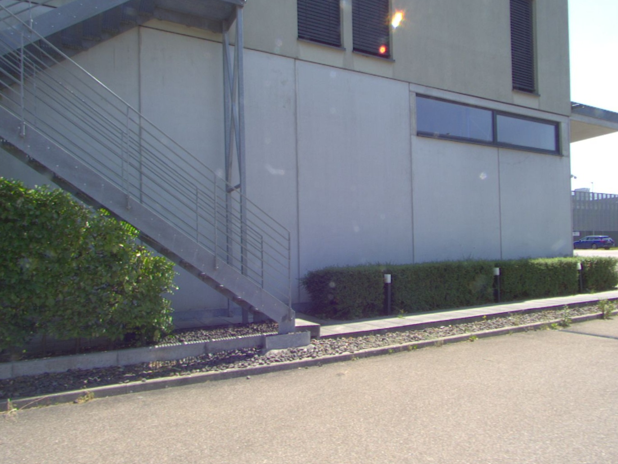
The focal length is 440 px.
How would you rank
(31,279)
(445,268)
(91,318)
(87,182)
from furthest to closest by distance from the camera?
(445,268), (91,318), (87,182), (31,279)

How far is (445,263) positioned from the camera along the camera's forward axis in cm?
885

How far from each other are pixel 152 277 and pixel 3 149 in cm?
330

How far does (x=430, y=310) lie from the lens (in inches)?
337

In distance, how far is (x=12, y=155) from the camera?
6.55 m

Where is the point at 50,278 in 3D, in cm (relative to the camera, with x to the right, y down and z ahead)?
(-275, 47, 474)

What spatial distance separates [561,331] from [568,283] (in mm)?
3471

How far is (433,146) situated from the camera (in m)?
10.3

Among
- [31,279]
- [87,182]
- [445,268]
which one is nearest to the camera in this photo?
[31,279]

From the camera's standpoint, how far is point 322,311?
812cm

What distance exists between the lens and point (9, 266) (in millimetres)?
4585

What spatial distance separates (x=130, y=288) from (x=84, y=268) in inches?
20.4

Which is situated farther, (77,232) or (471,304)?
(471,304)

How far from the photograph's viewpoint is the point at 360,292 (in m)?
7.76

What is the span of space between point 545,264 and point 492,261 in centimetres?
116

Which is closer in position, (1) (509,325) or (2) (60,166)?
(2) (60,166)

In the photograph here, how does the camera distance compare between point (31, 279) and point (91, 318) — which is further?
point (91, 318)

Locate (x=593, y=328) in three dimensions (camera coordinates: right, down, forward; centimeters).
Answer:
(505, 164, 770)

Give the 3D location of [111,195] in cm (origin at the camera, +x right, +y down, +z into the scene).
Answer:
(-226, -40, 512)

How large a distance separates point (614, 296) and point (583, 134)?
6.55 m

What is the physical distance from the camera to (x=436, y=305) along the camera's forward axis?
338 inches

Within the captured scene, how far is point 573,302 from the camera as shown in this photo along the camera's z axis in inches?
367

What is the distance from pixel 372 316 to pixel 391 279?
2.49ft
